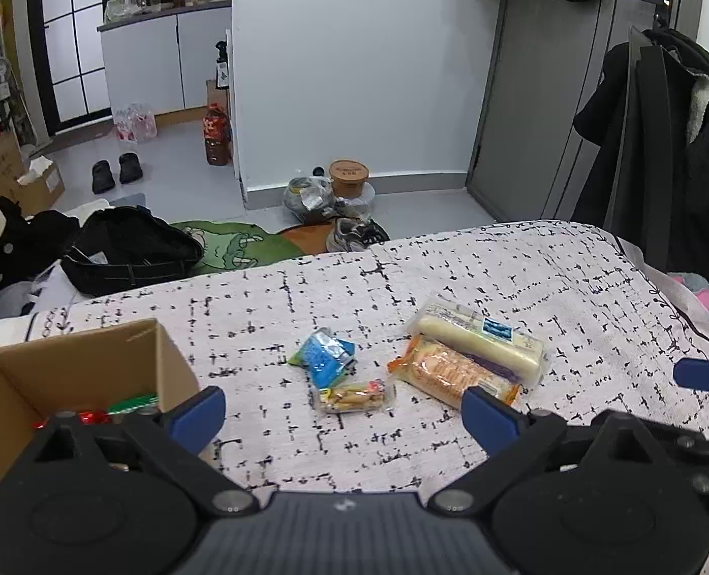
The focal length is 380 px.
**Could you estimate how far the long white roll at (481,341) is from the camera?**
30.9 cm

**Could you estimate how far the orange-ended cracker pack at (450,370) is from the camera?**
29.2 cm

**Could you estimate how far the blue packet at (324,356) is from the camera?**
29.9 cm

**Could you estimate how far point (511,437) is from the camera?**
9.5 cm

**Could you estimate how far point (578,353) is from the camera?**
32.8 cm

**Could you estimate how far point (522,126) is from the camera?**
116.9 cm

